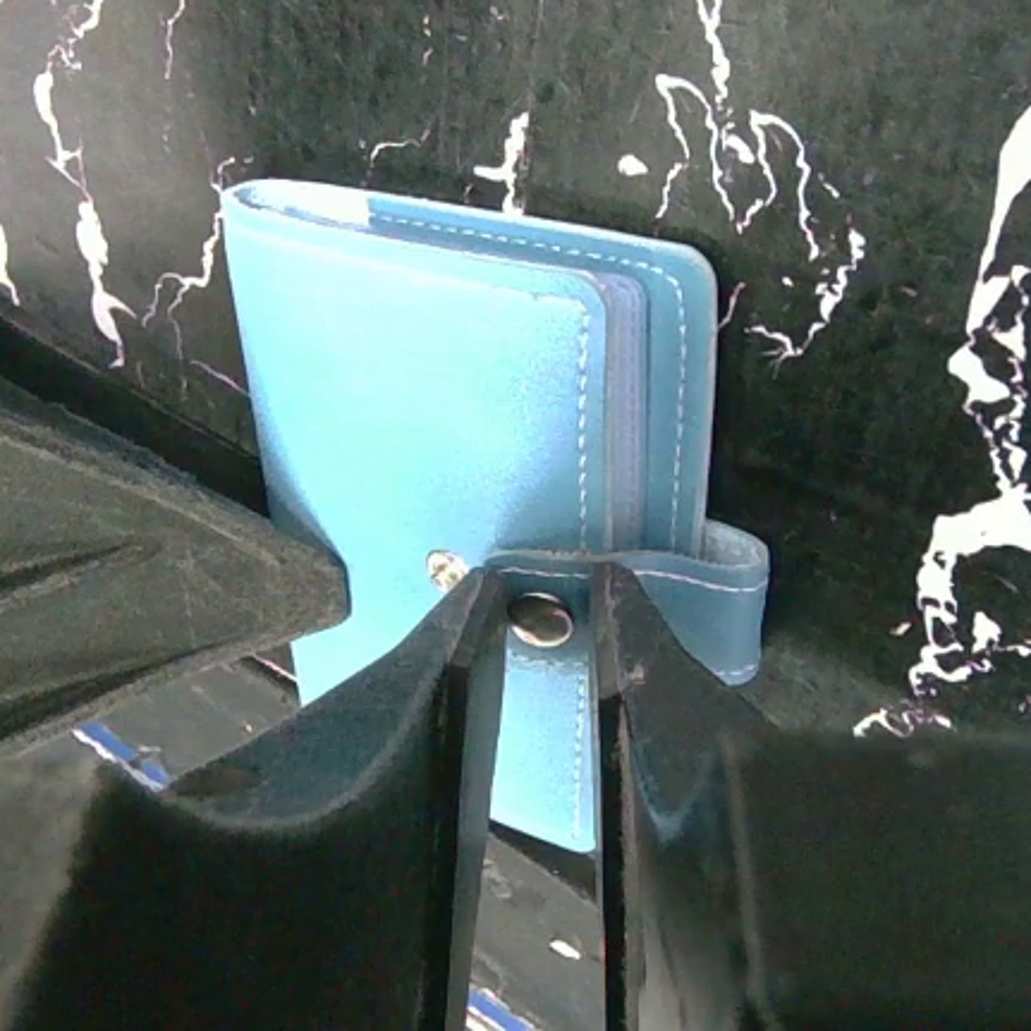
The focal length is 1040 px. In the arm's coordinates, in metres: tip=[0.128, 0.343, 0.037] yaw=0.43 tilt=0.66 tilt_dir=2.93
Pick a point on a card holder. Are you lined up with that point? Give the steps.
Card holder: at (477, 348)
Going straight down, the gripper lands at: (549, 582)
Offset right in the image ≈ -0.012 m
Offset up in the image ≈ 0.033 m
Image right, in the arm's axes = (cos(yaw), sin(yaw)) = (cos(0.43), sin(0.43)) = (0.909, 0.417)
Image up, in the arm's axes = (-sin(yaw), cos(yaw)) = (-0.417, 0.909)
Move = offset right · image right + offset up · image up = -0.012 · (0.909, 0.417) + 0.033 · (-0.417, 0.909) = (-0.025, 0.025) m
Target = tip + move = (0.128, 0.343) + (-0.025, 0.025) = (0.103, 0.368) m
Distance to move = √((-0.025)² + 0.025²) = 0.035 m
Lined up (within 0.02 m)? 0.035 ≥ 0.02, so no
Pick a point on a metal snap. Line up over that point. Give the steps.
Metal snap: at (539, 618)
Going straight down, the gripper lands at: (549, 582)
Offset right in the image ≈ -0.002 m
Offset up in the image ≈ -0.007 m
Image right, in the arm's axes = (cos(yaw), sin(yaw)) = (cos(0.43), sin(0.43)) = (0.909, 0.417)
Image up, in the arm's axes = (-sin(yaw), cos(yaw)) = (-0.417, 0.909)
Move = offset right · image right + offset up · image up = -0.002 · (0.909, 0.417) + (-0.007) · (-0.417, 0.909) = (0.001, -0.007) m
Target = tip + move = (0.128, 0.343) + (0.001, -0.007) = (0.129, 0.336) m
Distance to move = √(0.001² + (-0.007)²) = 0.007 m
Lined up before moving (within 0.02 m)? 0.007 < 0.02, so yes
